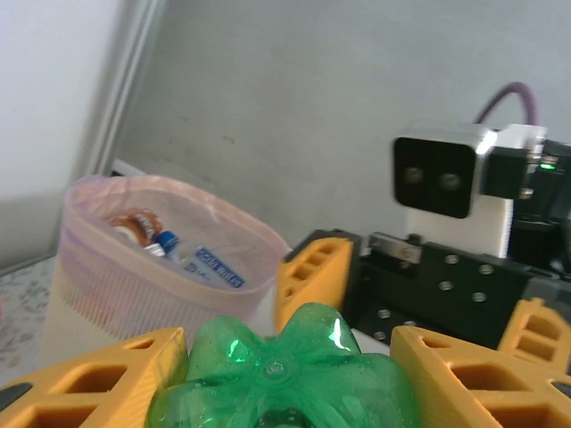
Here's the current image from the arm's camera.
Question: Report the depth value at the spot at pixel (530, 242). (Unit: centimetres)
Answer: 23.9 cm

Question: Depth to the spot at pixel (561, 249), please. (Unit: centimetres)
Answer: 23.0 cm

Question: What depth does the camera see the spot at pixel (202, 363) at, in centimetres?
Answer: 8.0 cm

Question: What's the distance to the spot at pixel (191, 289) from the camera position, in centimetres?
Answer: 31.0 cm

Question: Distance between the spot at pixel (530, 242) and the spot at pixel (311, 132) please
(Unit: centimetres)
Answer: 50.8 cm

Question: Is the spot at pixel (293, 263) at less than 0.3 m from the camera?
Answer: yes

